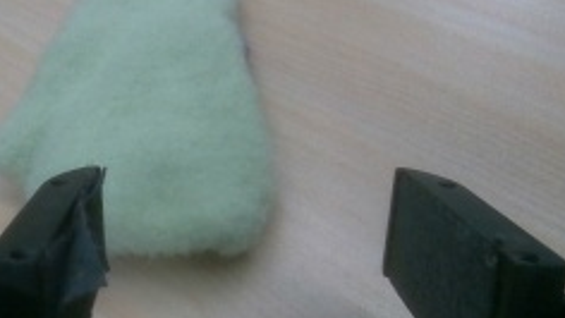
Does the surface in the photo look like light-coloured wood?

Yes, the surface is light-coloured and has a wood grain pattern.

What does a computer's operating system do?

It manages the computer's hardware and lets other programs run on it.

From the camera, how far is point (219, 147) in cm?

14.8 centimeters.

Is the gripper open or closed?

The gripper is open, with its two fingers apart.

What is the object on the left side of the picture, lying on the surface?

It is a soft, pale green piece of fabric that looks like a mitten.

